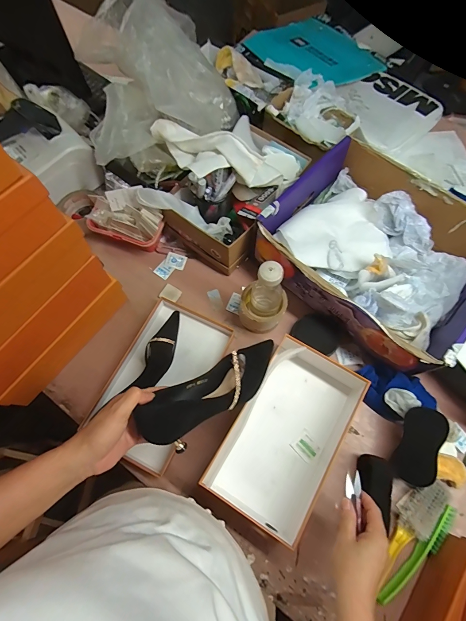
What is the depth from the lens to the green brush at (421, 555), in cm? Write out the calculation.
Edge pixels: (455, 510), (378, 604)
Physical size parallel to the image plane ≈ 19.6 cm
Apparent size = √((455 − 378)² + (604 − 510)²) = 122 px
Focal length ≈ 320 px
Depth = focal length × physical size ÷ apparent size = 320 × 19.6 ÷ 122 = 51.4 cm
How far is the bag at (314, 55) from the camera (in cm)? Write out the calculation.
Edge pixels: (242, 41), (385, 68)
Physical size parallel to the image plane ≈ 43.7 cm
Apparent size = √((385 − 242)² + (68 − 41)²) = 146 px
Depth = focal length × physical size ÷ apparent size = 320 × 43.7 ÷ 146 = 95.8 cm
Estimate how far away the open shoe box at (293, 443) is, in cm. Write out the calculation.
Edge pixels: (335, 362), (245, 517)
Physical size parallel to the image plane ≈ 32.0 cm
Apparent size = √((335 − 245)² + (517 − 362)²) = 179 px
Depth = focal length × physical size ÷ apparent size = 320 × 32.0 ÷ 179 = 57.2 cm
